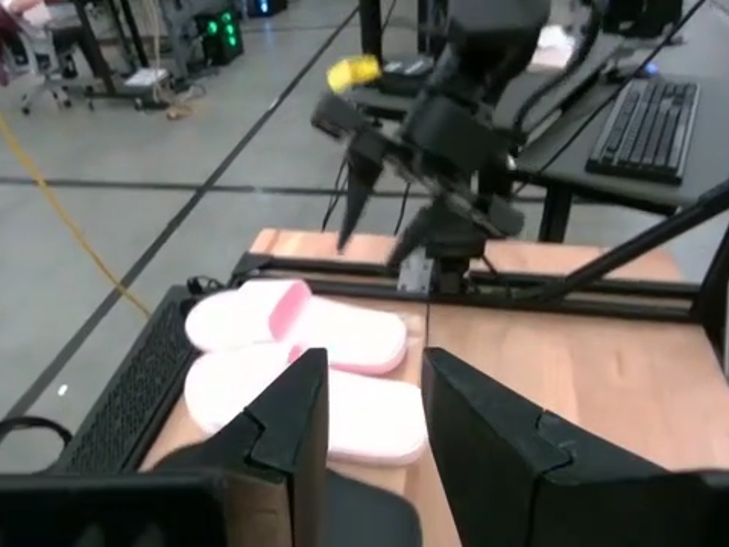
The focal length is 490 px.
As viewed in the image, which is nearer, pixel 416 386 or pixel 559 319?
pixel 416 386

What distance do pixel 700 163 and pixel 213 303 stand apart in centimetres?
98.0

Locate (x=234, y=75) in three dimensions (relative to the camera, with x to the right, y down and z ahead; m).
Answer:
(-1.149, -1.745, 4.251)

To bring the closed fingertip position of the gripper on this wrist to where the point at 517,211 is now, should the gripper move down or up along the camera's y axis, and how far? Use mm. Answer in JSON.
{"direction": "up", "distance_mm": 68}

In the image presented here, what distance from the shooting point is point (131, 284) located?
2.158 m

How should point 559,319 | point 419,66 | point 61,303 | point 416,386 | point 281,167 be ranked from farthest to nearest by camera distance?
1. point 281,167
2. point 61,303
3. point 419,66
4. point 559,319
5. point 416,386

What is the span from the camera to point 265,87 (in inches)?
156.47

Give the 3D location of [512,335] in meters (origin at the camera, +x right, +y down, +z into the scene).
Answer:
(0.226, 0.095, 0.773)

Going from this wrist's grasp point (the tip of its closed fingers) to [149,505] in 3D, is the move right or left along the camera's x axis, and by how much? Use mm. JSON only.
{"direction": "left", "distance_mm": 17}

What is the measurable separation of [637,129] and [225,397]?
1055mm

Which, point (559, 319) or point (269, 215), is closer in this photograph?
point (559, 319)

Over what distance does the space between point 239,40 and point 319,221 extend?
2993mm

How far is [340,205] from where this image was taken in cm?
257.3

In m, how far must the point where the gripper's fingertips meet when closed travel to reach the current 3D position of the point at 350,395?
0.376

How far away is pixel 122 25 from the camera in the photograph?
3.955 metres

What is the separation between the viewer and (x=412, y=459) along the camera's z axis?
1.439ft

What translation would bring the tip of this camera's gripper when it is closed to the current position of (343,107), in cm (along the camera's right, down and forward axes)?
(-1.7, -14.3, 25.3)

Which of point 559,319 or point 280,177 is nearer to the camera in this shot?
point 559,319

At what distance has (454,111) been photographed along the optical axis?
0.354 metres

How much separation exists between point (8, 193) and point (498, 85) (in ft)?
11.263

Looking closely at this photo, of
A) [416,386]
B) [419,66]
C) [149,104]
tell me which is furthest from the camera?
[149,104]

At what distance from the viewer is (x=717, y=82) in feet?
4.286

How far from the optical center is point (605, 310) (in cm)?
79.6

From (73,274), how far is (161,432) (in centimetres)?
198.6

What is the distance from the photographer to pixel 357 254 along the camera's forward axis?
2.981 ft

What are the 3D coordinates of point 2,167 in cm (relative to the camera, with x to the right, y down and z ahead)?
(-248.3, -72.5, 316.2)

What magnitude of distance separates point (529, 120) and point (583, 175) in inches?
6.35
